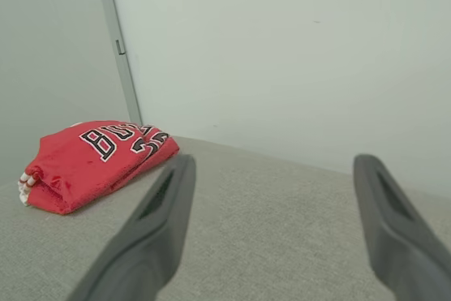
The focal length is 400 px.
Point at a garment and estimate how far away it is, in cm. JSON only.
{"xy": [92, 163], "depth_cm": 48.6}
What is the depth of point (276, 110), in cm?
74.7
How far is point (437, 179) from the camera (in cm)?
60.2
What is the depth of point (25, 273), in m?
0.344
